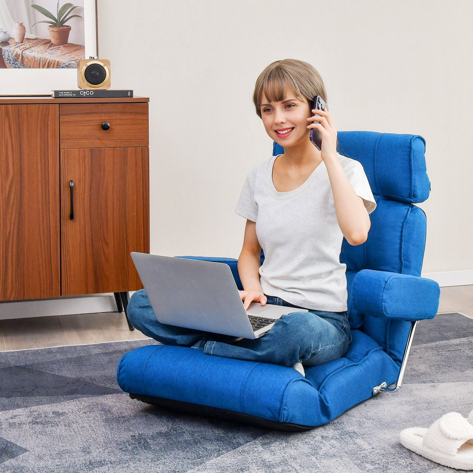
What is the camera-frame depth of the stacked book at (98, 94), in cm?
407.5
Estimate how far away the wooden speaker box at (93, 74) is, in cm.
414.7
